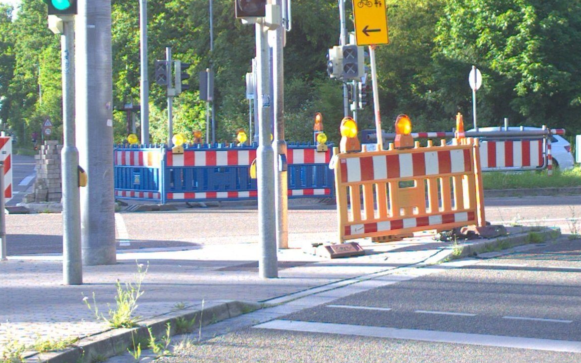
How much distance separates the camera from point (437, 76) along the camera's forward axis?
66117 mm

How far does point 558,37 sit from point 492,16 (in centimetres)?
349

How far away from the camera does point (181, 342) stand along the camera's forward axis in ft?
37.2

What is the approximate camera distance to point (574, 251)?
62.0ft

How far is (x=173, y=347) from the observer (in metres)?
10.8

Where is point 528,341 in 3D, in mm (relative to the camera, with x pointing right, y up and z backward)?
(1620, -1083, -11711)

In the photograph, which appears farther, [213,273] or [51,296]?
[213,273]

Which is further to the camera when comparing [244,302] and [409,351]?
[244,302]

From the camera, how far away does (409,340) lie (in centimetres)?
1152

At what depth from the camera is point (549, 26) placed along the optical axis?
61.1 meters

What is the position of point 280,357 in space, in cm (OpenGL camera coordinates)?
(-6, -108, -1059)

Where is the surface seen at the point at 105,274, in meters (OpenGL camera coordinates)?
(-1.77, -0.89, -16.52)

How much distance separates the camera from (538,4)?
61.5 meters

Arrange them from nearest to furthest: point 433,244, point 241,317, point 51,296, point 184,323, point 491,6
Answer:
point 184,323
point 241,317
point 51,296
point 433,244
point 491,6

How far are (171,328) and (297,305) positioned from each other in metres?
2.46

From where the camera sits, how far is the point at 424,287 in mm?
15056

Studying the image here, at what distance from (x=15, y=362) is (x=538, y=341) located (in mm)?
3916

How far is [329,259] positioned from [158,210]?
11.2 meters

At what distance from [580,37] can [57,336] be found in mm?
51994

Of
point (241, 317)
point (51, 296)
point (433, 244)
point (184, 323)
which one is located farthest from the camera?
point (433, 244)

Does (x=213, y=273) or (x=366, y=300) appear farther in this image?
(x=213, y=273)

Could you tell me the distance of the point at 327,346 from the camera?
11181 millimetres

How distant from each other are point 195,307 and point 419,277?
3.41 m
